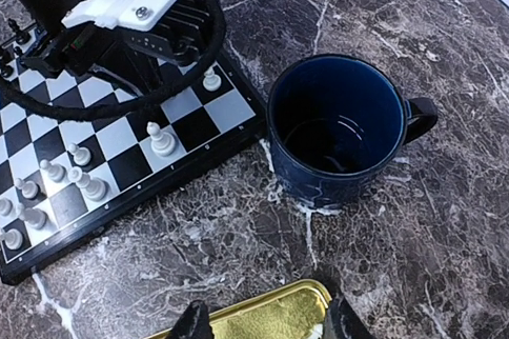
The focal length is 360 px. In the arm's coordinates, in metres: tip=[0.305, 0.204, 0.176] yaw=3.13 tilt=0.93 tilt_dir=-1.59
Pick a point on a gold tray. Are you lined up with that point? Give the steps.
Gold tray: pixel (259, 332)
Where the gripper would land if lowered straight down: (269, 312)
Error right in the image: about -0.008 m
Error up in the image: about -0.015 m
Image right, in the arm's axes = (cos(yaw), sin(yaw)) = (cos(3.13), sin(3.13)) = (-1.000, 0.012)
Image up, in the arm's axes = (-sin(yaw), cos(yaw)) = (-0.012, -1.000)
Move = error right * image right + error up * image up = -0.008 * (-1.000, 0.012) + (-0.015) * (-0.012, -1.000) = (0.008, 0.015) m
Target = tip + move = (0.305, 0.204) + (0.008, 0.015) = (0.313, 0.219) m
Length of the move = sqrt(0.008^2 + 0.015^2) = 0.017 m
Lined up (within 0.02 m)? 0.017 < 0.02, so yes
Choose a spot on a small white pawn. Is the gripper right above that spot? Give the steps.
Small white pawn: pixel (81, 154)
Where the gripper would land if lowered straight down: (269, 312)
Error right in the image: about -0.157 m
Error up in the image: about 0.117 m
Image right, in the arm's axes = (cos(yaw), sin(yaw)) = (cos(3.13), sin(3.13)) = (-1.000, 0.012)
Image up, in the arm's axes = (-sin(yaw), cos(yaw)) = (-0.012, -1.000)
Move = error right * image right + error up * image up = -0.157 * (-1.000, 0.012) + 0.117 * (-0.012, -1.000) = (0.156, -0.119) m
Target = tip + move = (0.305, 0.204) + (0.156, -0.119) = (0.461, 0.085) m
Length of the move = sqrt(0.156^2 + (-0.119)^2) = 0.196 m
Lined up (within 0.02 m)? 0.196 >= 0.02, so no
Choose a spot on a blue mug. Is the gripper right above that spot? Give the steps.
Blue mug: pixel (341, 121)
Where the gripper would land if lowered straight down: (269, 312)
Error right in the image: about 0.058 m
Error up in the image: about 0.143 m
Image right, in the arm's axes = (cos(yaw), sin(yaw)) = (cos(3.13), sin(3.13)) = (-1.000, 0.012)
Image up, in the arm's axes = (-sin(yaw), cos(yaw)) = (-0.012, -1.000)
Move = error right * image right + error up * image up = 0.058 * (-1.000, 0.012) + 0.143 * (-0.012, -1.000) = (-0.060, -0.142) m
Target = tip + move = (0.305, 0.204) + (-0.060, -0.142) = (0.245, 0.062) m
Length of the move = sqrt((-0.060)^2 + (-0.142)^2) = 0.154 m
Lined up (within 0.02 m)? 0.154 >= 0.02, so no
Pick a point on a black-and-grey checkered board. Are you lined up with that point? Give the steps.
Black-and-grey checkered board: pixel (215, 124)
Where the gripper would land if lowered straight down: (269, 312)
Error right in the image: about -0.044 m
Error up in the image: about 0.147 m
Image right, in the arm's axes = (cos(yaw), sin(yaw)) = (cos(3.13), sin(3.13)) = (-1.000, 0.012)
Image up, in the arm's axes = (-sin(yaw), cos(yaw)) = (-0.012, -1.000)
Move = error right * image right + error up * image up = -0.044 * (-1.000, 0.012) + 0.147 * (-0.012, -1.000) = (0.042, -0.148) m
Target = tip + move = (0.305, 0.204) + (0.042, -0.148) = (0.347, 0.056) m
Length of the move = sqrt(0.042^2 + (-0.148)^2) = 0.154 m
Lined up (within 0.02 m)? 0.154 >= 0.02, so no
